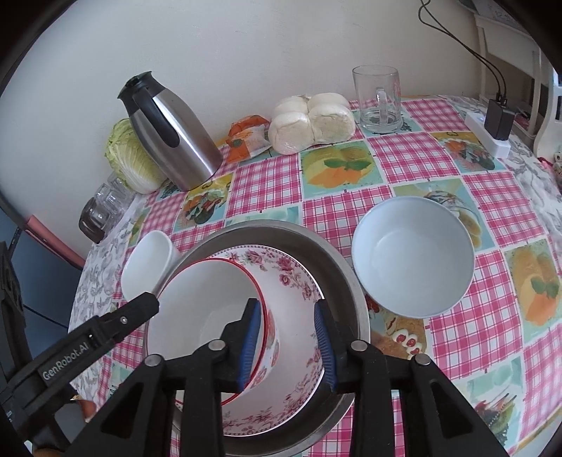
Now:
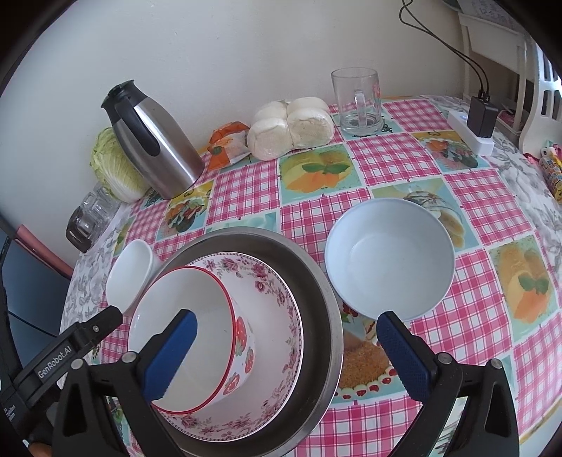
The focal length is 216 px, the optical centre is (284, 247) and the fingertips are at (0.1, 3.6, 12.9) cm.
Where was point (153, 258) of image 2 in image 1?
[172, 249]
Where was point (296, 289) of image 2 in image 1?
[323, 283]
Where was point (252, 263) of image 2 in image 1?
[278, 256]
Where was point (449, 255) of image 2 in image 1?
[469, 255]
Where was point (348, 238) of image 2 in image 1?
[373, 235]
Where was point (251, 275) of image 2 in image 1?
[276, 269]
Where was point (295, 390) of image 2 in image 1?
[321, 384]
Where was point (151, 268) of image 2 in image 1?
[171, 259]
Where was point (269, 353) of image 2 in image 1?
[292, 347]
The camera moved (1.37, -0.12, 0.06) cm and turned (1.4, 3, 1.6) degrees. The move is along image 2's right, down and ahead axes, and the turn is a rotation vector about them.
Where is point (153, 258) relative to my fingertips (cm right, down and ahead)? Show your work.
In image 1: (172, 249)
Lens distortion: too large to triangulate
Estimated depth: about 24.2 cm
Right of the camera: about -17.0 cm
Down from the camera: about 1.4 cm
From the fingertips = (right, down, depth) - fingertips = (-17.0, 1.4, 24.2) - (0.1, 3.6, 12.9) = (-17.1, -2.2, 11.3) cm
Would closing now pinch that exact spot? no
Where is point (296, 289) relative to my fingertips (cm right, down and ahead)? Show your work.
In image 1: (323, 283)
Lens distortion: small
With the camera's turn undone = (323, 283) rotated by (-1.4, -3, -1.6) degrees = (313, 287)
Parallax in x = 313 - 296 = 17 px
Pixels from centre = 313 - 284 = 29 px
Depth = (focal length * move right - pixels from centre * move ahead) / parallax = (216 * 1.37 - 29 * 0.06) / 17 = (295.92 - 1.74) / 17 = 294.18 / 17 = 17.3 cm
Right of the camera = (x - centre x) * depth / focal length = (296 - 284) * 17.3 / 216 = 1.0 cm
Down from the camera = (y - centre y) * depth / focal length = (289 - 247) * 17.3 / 216 = 3.4 cm
From the fingertips = (right, down, depth) - fingertips = (1.0, 3.4, 17.3) - (0.1, 3.6, 12.9) = (0.9, -0.2, 4.4) cm
Would closing now pinch that exact spot? no
